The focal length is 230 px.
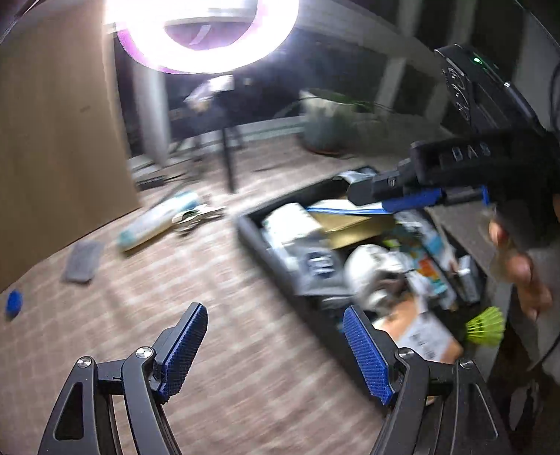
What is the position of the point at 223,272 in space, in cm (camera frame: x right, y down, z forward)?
(-8.1, 6.4, 31.3)

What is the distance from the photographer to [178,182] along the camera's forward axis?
0.440 metres

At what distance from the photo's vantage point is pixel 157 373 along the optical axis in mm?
60

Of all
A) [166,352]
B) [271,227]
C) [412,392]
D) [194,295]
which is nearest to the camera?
[412,392]

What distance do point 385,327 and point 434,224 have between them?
0.301m

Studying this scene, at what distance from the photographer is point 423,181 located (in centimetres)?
12.3

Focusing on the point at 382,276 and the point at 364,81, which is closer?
the point at 382,276

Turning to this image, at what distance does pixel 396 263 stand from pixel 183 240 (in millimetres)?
310

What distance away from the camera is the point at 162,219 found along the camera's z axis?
0.340 m

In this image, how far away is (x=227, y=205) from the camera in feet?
1.334

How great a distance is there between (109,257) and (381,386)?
15.76 inches

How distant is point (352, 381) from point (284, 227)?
0.762ft

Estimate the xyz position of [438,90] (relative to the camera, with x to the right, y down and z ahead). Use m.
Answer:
(1.077, -0.952, 1.052)

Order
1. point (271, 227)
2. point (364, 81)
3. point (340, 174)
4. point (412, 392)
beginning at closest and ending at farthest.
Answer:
point (412, 392) → point (271, 227) → point (340, 174) → point (364, 81)

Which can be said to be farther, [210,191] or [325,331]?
[210,191]

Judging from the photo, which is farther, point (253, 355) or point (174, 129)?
point (174, 129)

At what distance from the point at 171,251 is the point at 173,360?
29.0 centimetres

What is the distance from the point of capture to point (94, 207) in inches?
12.24

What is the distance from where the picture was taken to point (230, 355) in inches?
9.32

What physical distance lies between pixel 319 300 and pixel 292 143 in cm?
47.5

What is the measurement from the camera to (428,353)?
6.82 inches

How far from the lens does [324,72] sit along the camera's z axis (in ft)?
1.948

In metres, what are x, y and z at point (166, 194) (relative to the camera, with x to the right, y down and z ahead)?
(-0.225, -0.070, 0.412)
